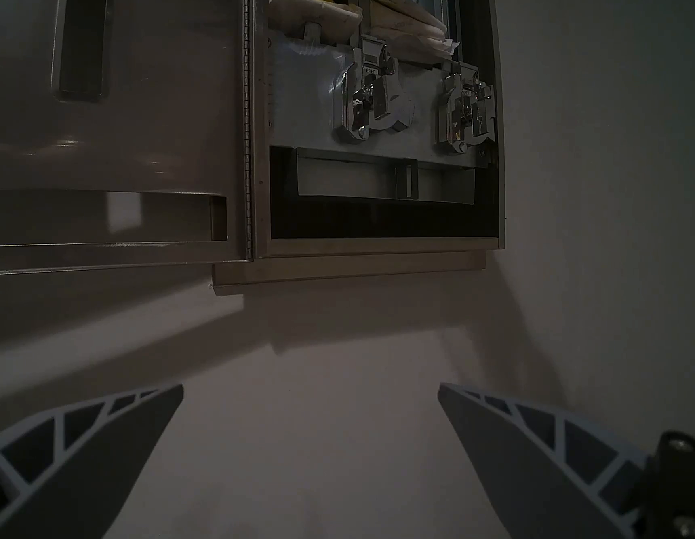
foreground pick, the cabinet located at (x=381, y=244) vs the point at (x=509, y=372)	cabinet located at (x=381, y=244)
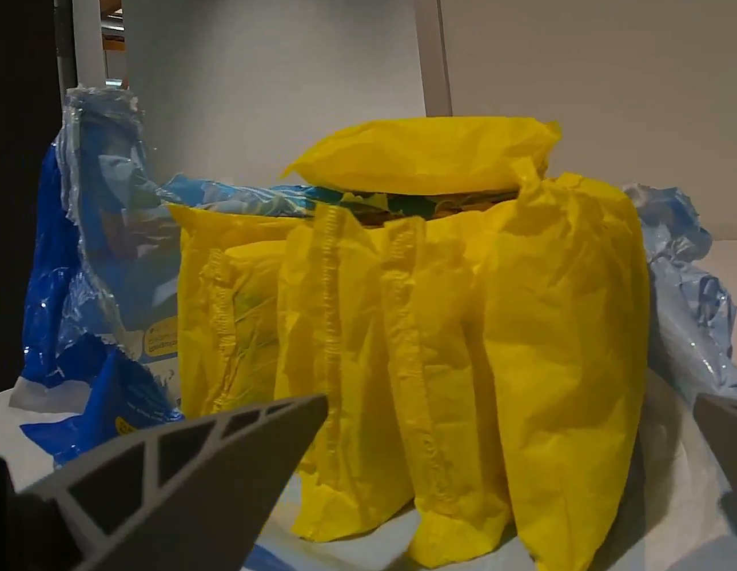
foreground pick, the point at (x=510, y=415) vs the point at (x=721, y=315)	point at (x=510, y=415)
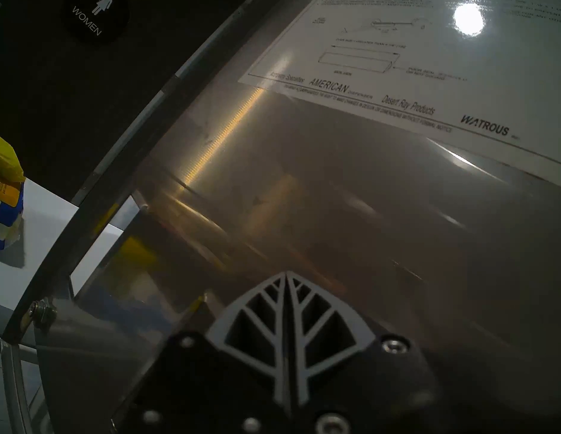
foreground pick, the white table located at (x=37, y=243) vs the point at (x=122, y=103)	white table located at (x=37, y=243)
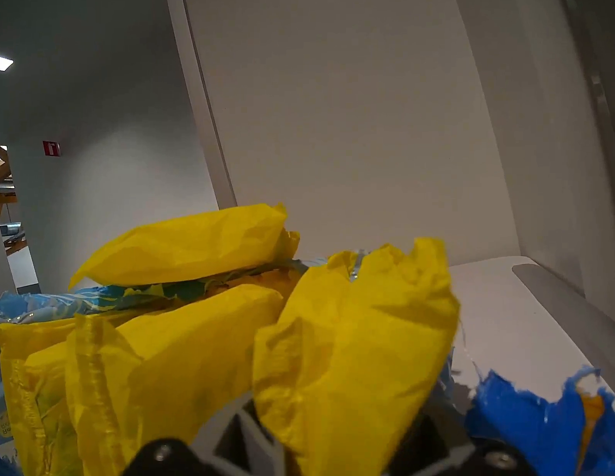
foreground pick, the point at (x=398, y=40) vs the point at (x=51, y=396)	point at (x=51, y=396)
